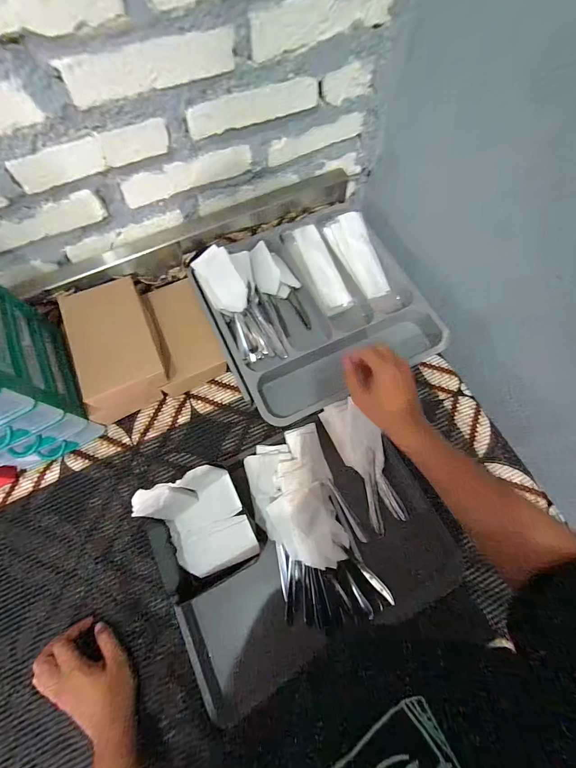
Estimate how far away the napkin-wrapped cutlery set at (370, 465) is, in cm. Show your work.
Edge pixels: (340, 401), (399, 520)
Physical size ≈ 19.1 cm
Apparent size = sqrt((399 - 340)^2 + (520 - 401)^2) = 133 px
Focal length ≈ 320 px
Depth = focal length * physical size / apparent size = 320 * 19.1 / 133 = 46.0 cm
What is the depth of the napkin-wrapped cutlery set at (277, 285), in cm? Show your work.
Edge pixels: (250, 255), (311, 323)
Physical size ≈ 16.1 cm
Apparent size = sqrt((311 - 250)^2 + (323 - 255)^2) = 91 px
Depth = focal length * physical size / apparent size = 320 * 16.1 / 91 = 56.6 cm
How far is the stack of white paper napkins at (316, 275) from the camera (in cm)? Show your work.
Edge pixels: (295, 228), (341, 312)
Physical size ≈ 16.8 cm
Apparent size = sqrt((341 - 295)^2 + (312 - 228)^2) = 96 px
Depth = focal length * physical size / apparent size = 320 * 16.8 / 96 = 56.0 cm
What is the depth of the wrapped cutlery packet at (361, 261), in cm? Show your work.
Edge pixels: (339, 215), (374, 298)
Physical size ≈ 15.9 cm
Apparent size = sqrt((374 - 339)^2 + (298 - 215)^2) = 90 px
Depth = focal length * physical size / apparent size = 320 * 15.9 / 90 = 56.5 cm
